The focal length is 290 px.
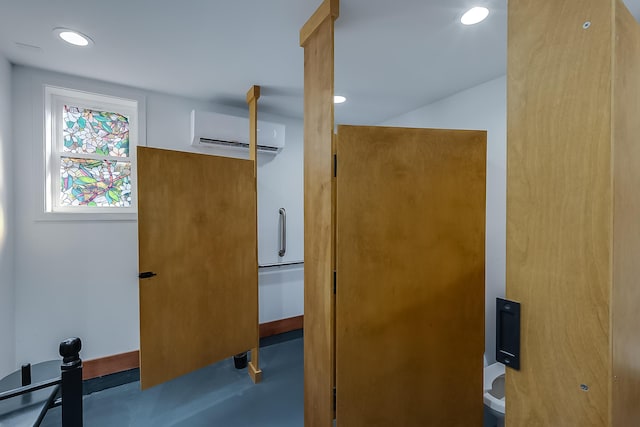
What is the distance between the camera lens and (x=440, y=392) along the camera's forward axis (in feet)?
5.39

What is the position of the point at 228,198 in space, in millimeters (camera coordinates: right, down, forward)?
(-775, -127, 2441)

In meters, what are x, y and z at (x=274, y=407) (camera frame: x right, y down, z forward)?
(-0.33, 1.42, 2.11)

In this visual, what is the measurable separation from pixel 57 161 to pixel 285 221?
205 cm

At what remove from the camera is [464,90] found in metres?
2.53

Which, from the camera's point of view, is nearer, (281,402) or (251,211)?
(281,402)

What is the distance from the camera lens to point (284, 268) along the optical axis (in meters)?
3.35

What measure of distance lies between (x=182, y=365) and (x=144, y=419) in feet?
1.22

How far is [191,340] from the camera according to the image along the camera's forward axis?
7.41ft

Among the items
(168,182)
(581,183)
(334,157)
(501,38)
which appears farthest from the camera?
(168,182)

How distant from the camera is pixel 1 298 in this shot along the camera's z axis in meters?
1.94

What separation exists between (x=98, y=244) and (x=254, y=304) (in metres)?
1.38

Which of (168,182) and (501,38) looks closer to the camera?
(501,38)

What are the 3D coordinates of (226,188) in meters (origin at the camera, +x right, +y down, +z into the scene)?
(-0.79, -0.21, 2.42)

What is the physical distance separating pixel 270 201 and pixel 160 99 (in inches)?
55.8

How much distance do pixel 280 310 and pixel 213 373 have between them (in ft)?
3.09

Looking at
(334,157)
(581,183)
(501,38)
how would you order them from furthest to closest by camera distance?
1. (501,38)
2. (334,157)
3. (581,183)

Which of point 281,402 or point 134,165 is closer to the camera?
point 281,402

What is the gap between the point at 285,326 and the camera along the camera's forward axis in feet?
10.9

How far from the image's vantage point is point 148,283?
2033mm

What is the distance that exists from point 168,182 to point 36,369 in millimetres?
1505

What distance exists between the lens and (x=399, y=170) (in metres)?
1.53

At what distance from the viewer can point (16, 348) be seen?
2127 mm
